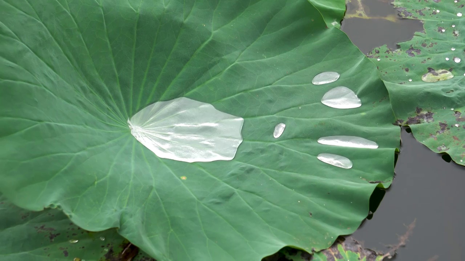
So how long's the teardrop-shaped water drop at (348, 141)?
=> 5.6 centimetres
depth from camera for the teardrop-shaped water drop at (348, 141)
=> 57.3 centimetres
